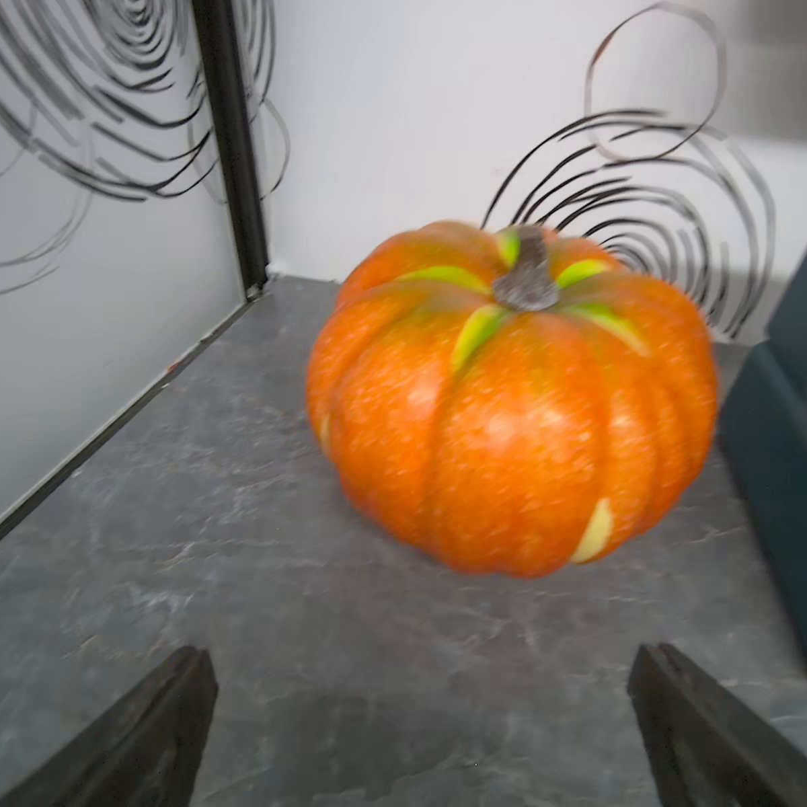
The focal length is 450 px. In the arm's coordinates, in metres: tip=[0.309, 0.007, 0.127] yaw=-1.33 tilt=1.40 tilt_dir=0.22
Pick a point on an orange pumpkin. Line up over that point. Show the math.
Orange pumpkin: at (507, 412)
Spot straight below the gripper: below the picture
Gap right in the picture ≈ 0.035 m
Gap up in the picture ≈ 0.098 m
Picture right, in the arm's axes = (cos(yaw), sin(yaw)) = (cos(-1.33), sin(-1.33)) = (0.238, -0.971)
Picture up, in the arm's axes = (-sin(yaw), cos(yaw)) = (0.971, 0.238)
Move = gap right * picture right + gap up * picture up = 0.035 * (0.238, -0.971) + 0.098 * (0.971, 0.238) = (0.103, -0.011) m
Goal = tip + move = (0.309, 0.007) + (0.103, -0.011) = (0.412, -0.004) m
Length of the move = sqrt(0.103^2 + (-0.011)^2) = 0.104 m
Lined up before moving (within 0.02 m)? 0.104 >= 0.02, so no
